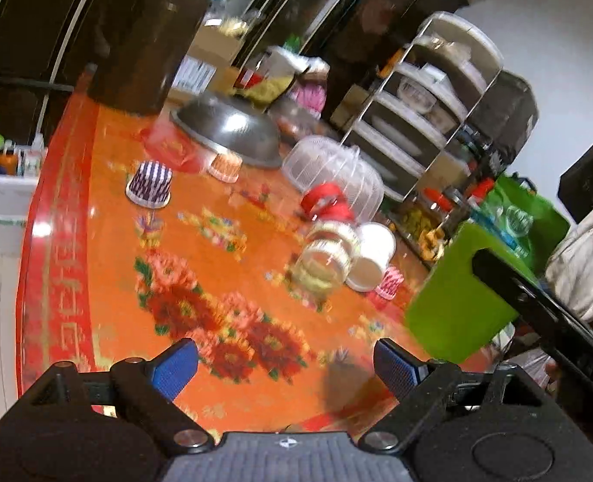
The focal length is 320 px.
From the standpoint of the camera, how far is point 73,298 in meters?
0.185

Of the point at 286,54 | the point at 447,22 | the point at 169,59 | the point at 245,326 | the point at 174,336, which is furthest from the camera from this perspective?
the point at 286,54

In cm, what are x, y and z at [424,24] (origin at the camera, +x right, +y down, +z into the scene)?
(35.1, -59.9, 68.5)

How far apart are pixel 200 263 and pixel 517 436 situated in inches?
11.28

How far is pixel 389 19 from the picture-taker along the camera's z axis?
1.279m

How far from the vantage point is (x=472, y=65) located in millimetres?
626

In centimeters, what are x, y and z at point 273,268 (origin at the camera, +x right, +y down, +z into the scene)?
(-2.6, 3.1, 36.0)

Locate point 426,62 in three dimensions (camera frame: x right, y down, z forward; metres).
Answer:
(0.331, -0.462, 0.683)

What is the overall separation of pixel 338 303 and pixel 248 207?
7.12 inches

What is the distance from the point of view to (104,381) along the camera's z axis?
0.082 metres

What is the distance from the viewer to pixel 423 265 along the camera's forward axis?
722 mm

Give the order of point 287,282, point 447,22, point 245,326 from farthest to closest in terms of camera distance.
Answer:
point 447,22, point 287,282, point 245,326

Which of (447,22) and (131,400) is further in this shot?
(447,22)

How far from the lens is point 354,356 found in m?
0.317

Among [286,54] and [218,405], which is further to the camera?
[286,54]

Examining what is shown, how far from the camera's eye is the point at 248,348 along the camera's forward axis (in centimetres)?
24.9

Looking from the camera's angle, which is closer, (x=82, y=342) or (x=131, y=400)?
(x=131, y=400)

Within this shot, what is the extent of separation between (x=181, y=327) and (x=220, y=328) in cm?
3.4

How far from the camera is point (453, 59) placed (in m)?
0.624

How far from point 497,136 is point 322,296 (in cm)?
112.6

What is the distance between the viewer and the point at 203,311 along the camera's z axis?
0.252 m

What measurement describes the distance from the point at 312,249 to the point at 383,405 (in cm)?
17.6

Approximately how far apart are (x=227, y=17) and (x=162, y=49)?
304 millimetres
